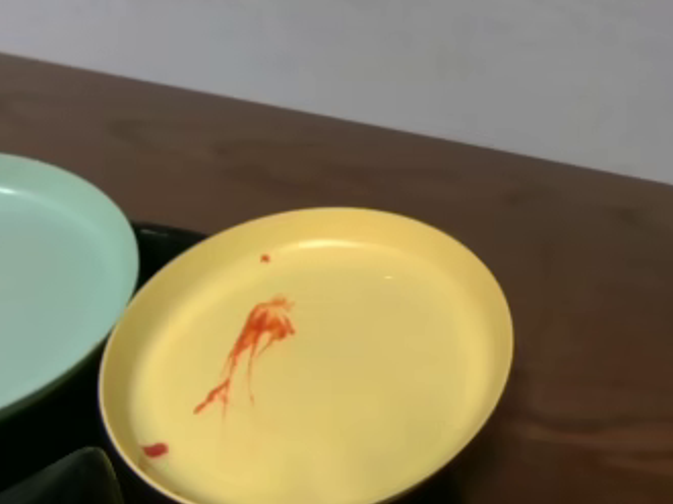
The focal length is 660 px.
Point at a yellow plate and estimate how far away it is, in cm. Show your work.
Position in the image: (303, 372)
Opposite edges: (102, 365), (509, 365)
Apparent size = 509 - 102 = 407 px
True size ≈ 17.8 cm
Depth = focal length * true size / apparent size = 660 * 17.8 / 407 = 28.9 cm
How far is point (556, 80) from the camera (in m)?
0.58
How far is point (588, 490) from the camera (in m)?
0.30
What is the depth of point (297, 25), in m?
0.57
